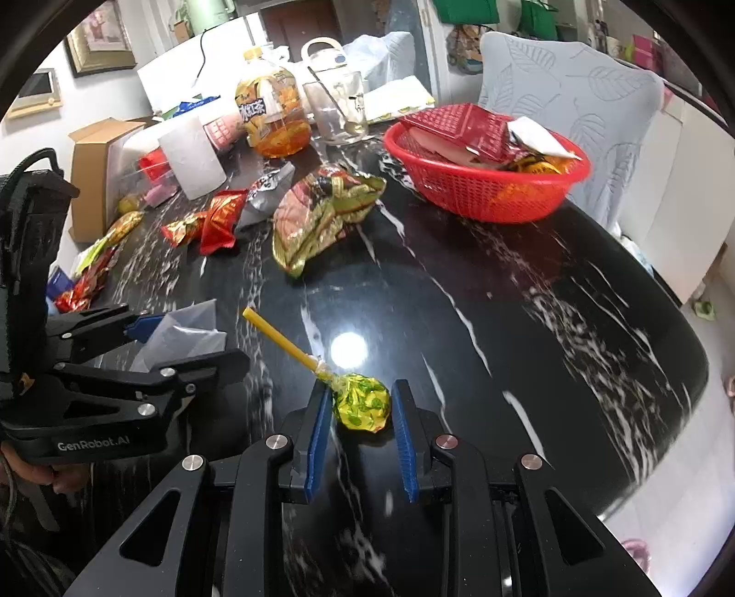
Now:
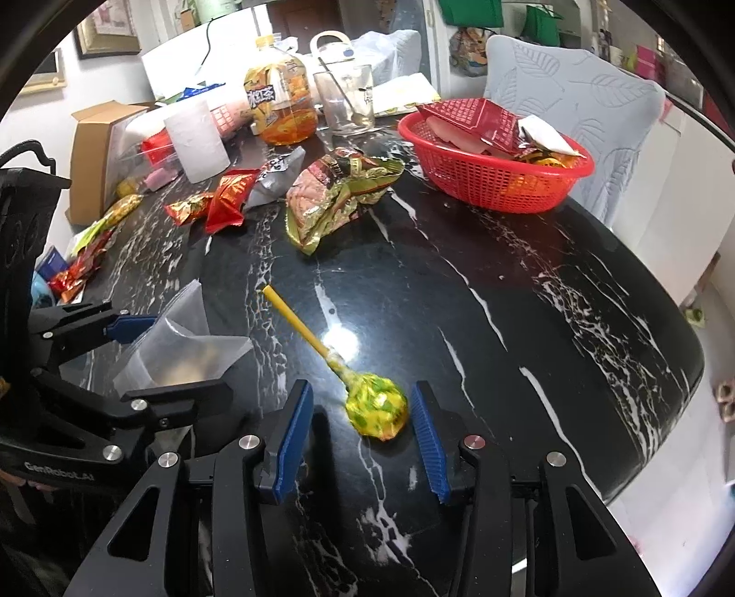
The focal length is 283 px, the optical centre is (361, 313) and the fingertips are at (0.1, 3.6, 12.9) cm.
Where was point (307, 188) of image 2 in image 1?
[291, 211]
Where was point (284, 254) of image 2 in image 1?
[273, 276]
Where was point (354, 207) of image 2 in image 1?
[340, 227]
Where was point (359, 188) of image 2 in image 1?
[343, 208]
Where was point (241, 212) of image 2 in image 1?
[233, 233]
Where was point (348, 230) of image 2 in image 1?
[336, 249]
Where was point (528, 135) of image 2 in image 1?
[519, 139]
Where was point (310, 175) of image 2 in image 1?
[294, 196]
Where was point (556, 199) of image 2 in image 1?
[551, 207]
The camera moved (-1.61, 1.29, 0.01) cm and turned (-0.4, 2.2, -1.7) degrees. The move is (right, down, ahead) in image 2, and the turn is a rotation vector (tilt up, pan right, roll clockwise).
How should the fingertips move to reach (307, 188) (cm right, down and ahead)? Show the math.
Same point in image 1: (291, 211)
Lens distortion: small
With the camera's turn undone = (291, 211) rotated by (0.4, -2.2, 1.7) degrees = (282, 205)
Shift in x = 282 - 307 = -25 px
Pixels from centre = 282 - 361 = -79 px
Depth = (focal length * move right - pixels from centre * move ahead) / shift = (283 * (-1.61) - (-79) * 0.01) / (-25) = (-455.63 - (-0.79)) / (-25) = -454.84 / (-25) = 18.2 cm
Right of the camera ~ -3.8 cm
Down from the camera ~ -8.8 cm
Offset = (right, down, depth) - fingertips = (-3.8, -8.8, 18.2) - (0.1, 3.6, 12.9) = (-3.9, -12.4, 5.3) cm
Would closing now pinch that exact spot? no
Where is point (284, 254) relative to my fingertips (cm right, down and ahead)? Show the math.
Same point in image 1: (273, 276)
Lens distortion: small
With the camera's turn undone = (273, 276) rotated by (0.4, -2.2, 1.7) degrees = (262, 271)
Shift in x = 262 - 284 = -22 px
Pixels from centre = 262 - 361 = -99 px
Depth = (focal length * move right - pixels from centre * move ahead) / shift = (283 * (-1.61) - (-99) * 0.01) / (-22) = (-455.63 - (-0.99)) / (-22) = -454.64 / (-22) = 20.7 cm
Right of the camera ~ -5.9 cm
Down from the camera ~ -4.5 cm
Offset = (right, down, depth) - fingertips = (-5.9, -4.5, 20.7) - (0.1, 3.6, 12.9) = (-6.0, -8.1, 7.8) cm
Would closing now pinch that exact spot? no
